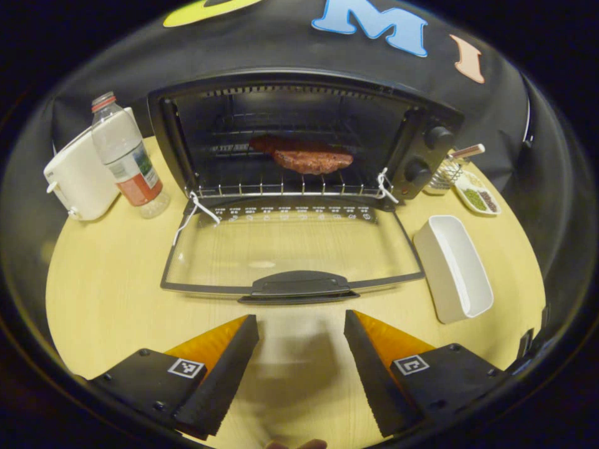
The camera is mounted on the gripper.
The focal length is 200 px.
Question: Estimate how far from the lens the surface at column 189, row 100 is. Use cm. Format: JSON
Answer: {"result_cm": 14.1}

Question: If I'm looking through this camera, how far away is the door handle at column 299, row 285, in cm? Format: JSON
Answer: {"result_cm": 16.4}

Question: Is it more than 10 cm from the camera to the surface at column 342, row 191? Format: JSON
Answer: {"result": true}

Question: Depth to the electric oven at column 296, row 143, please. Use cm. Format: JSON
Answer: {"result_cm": 23.5}

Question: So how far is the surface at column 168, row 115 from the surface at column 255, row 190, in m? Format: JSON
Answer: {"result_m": 0.149}

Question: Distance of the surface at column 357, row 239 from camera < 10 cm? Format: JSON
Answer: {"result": false}

